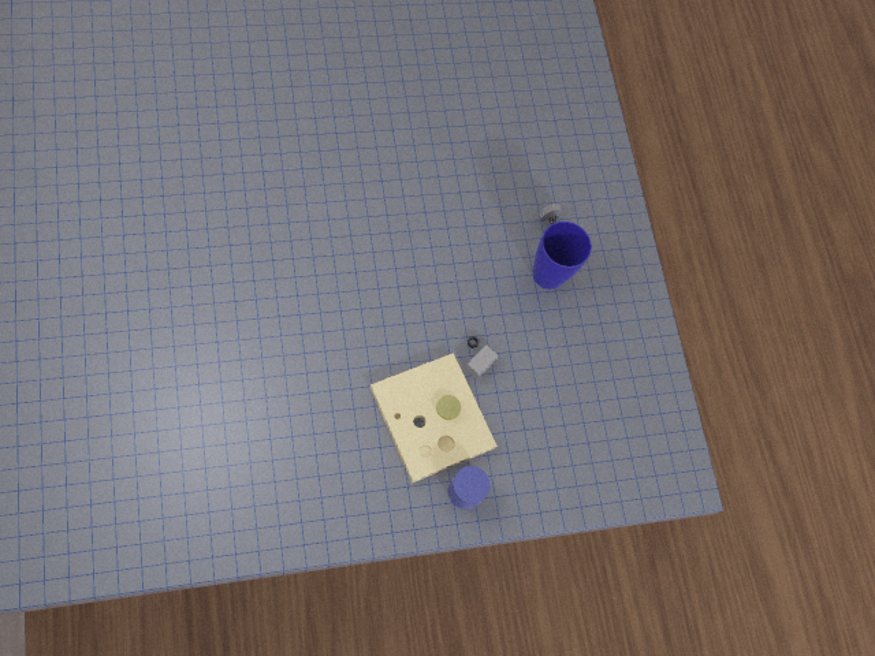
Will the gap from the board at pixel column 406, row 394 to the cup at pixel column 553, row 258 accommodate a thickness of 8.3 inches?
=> no
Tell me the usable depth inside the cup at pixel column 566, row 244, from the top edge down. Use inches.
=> 3.5 inches
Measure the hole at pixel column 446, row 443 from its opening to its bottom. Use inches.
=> 0.3 inches
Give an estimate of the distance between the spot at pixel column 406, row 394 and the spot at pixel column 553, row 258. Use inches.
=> 10.6 inches
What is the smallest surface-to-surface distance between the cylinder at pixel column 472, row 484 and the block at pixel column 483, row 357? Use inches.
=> 4.6 inches
